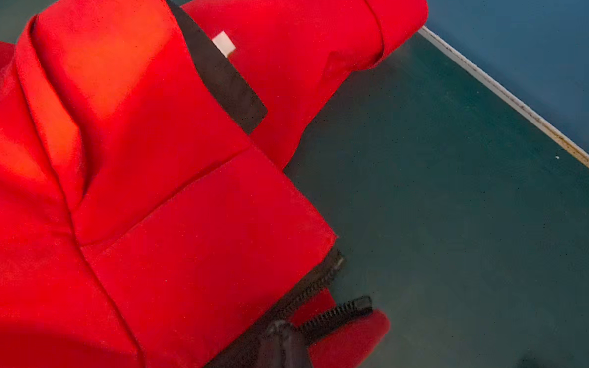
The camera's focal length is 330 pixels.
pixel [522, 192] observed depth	0.24 m.
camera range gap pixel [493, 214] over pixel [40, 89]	0.09 m.
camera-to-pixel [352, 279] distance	0.22 m.
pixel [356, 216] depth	0.24 m.
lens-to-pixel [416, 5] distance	0.22 m.
